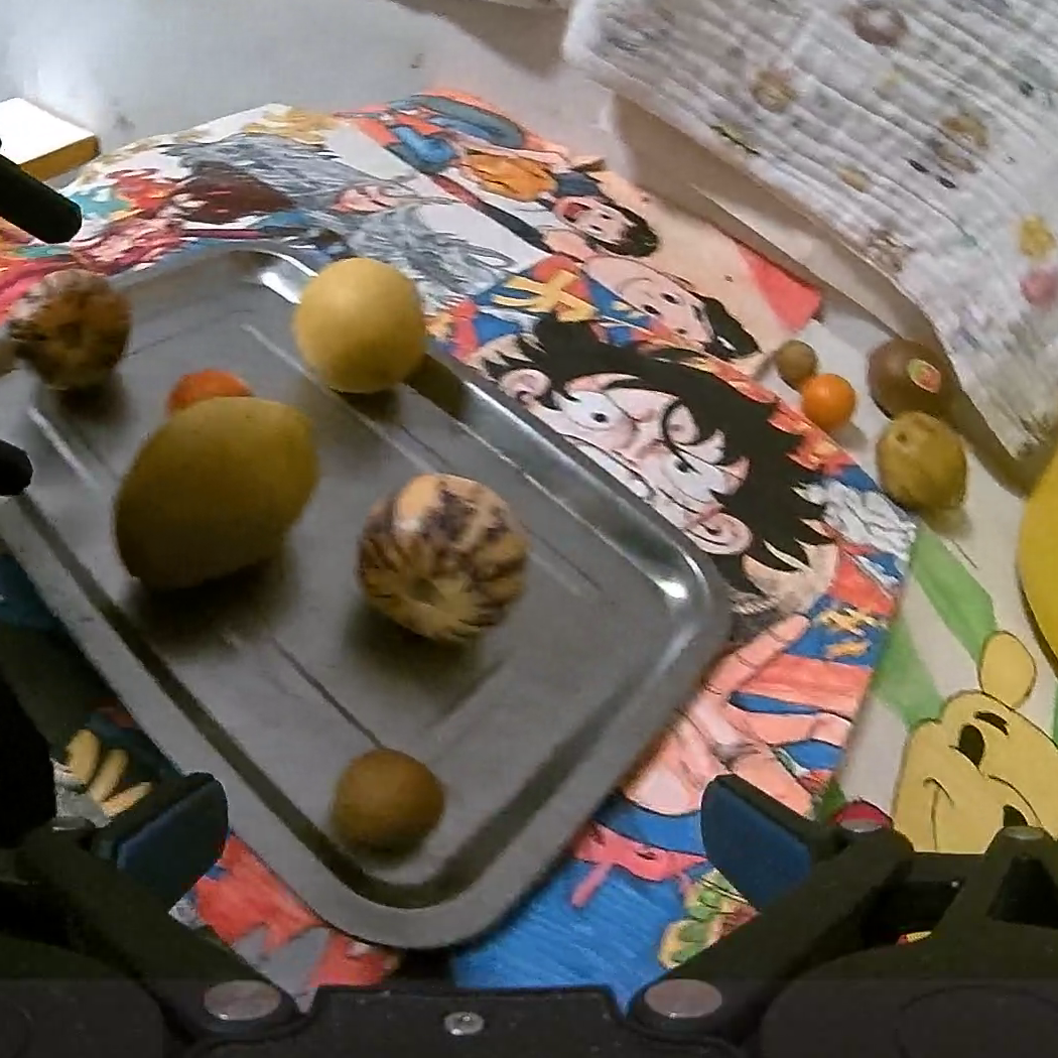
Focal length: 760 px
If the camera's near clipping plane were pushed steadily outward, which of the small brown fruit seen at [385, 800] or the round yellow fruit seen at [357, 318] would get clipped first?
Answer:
the small brown fruit
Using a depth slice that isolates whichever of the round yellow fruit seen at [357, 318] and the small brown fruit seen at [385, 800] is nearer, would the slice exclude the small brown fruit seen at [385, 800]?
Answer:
no
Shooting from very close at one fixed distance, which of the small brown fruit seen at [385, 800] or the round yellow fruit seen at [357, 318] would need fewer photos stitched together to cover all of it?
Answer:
the small brown fruit
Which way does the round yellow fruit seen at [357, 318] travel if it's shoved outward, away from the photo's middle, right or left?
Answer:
left
